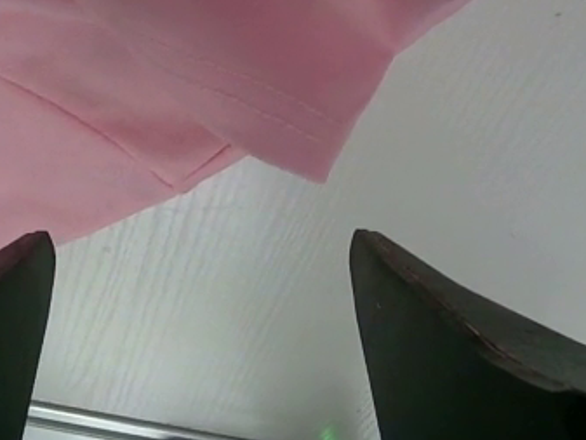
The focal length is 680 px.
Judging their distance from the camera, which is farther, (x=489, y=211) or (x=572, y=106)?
(x=489, y=211)

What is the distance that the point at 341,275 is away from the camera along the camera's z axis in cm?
27.6

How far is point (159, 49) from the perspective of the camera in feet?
0.53

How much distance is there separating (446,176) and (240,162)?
0.07m

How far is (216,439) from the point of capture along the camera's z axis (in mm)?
369

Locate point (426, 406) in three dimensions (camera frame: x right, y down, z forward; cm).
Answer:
(1.9, 2.7, 10.6)

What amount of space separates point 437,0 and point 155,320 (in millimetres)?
178

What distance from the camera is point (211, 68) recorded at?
6.45 inches

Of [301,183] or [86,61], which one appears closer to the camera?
[86,61]

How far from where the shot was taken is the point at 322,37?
17.9 cm

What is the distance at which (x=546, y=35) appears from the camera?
20.5 centimetres

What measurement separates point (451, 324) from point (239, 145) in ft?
0.29

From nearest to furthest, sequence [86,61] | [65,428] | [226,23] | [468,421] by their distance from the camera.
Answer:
[468,421] < [226,23] < [86,61] < [65,428]

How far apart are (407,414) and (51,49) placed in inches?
5.64

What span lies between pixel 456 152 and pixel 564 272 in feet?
0.27

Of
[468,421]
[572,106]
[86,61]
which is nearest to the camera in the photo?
[468,421]

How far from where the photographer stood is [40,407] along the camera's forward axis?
337 millimetres

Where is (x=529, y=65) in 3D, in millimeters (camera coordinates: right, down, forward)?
(71, -47, 211)

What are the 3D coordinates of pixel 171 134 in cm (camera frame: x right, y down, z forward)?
(-4.0, -2.8, 21.7)

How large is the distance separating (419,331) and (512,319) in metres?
0.01

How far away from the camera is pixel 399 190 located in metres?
0.24

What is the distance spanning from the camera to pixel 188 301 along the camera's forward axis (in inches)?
11.13

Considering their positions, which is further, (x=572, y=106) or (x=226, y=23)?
(x=572, y=106)
